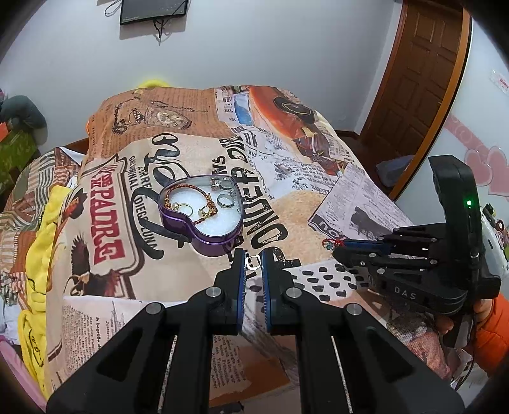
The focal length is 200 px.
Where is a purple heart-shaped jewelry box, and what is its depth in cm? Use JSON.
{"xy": [211, 246], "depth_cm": 19.4}
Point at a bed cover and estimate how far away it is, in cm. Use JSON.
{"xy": [151, 137], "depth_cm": 34.3}
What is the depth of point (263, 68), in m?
1.175
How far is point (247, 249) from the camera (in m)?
0.207
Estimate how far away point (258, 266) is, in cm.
17.5
